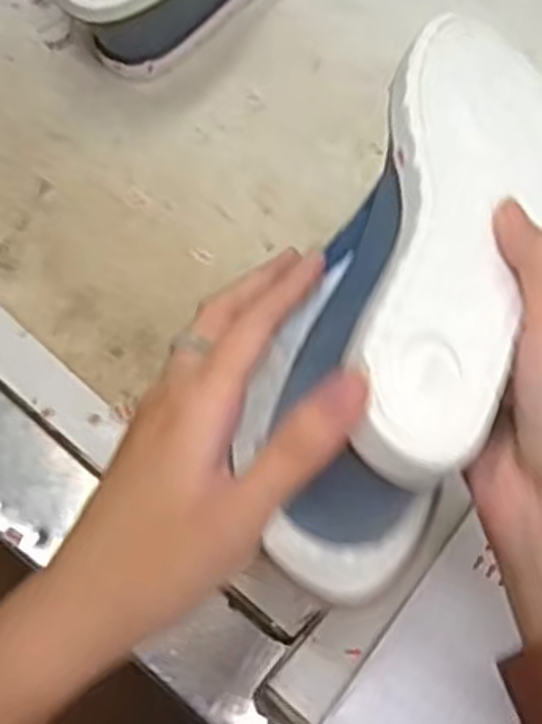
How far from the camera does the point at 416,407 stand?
307 mm

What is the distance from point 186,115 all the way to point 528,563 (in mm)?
350

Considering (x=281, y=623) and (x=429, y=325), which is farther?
(x=281, y=623)

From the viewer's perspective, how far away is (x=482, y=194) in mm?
375

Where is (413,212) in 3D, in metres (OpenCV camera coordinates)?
(0.054, -0.055, 0.361)

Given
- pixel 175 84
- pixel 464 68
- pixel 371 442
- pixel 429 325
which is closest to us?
pixel 371 442

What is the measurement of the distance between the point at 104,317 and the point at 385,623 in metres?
0.22

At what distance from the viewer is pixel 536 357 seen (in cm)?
33.2

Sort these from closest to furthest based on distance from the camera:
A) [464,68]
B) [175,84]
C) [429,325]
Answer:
[429,325] < [464,68] < [175,84]

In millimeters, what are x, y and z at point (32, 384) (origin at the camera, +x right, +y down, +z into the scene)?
(-124, 13, 499)

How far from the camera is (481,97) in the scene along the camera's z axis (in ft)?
1.35

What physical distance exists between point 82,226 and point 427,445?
29.4 centimetres

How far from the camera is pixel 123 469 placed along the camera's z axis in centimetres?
31.9

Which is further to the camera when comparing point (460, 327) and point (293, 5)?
point (293, 5)

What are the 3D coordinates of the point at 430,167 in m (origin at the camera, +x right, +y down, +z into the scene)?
(0.062, -0.072, 0.368)

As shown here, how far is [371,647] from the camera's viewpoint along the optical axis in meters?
0.42

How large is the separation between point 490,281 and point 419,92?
8.9cm

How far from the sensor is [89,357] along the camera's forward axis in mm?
501

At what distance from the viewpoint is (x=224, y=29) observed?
579 millimetres

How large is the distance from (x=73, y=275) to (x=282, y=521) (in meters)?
0.24

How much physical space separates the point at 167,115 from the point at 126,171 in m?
0.04

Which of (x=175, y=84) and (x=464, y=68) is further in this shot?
(x=175, y=84)

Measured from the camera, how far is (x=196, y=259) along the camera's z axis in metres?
0.52
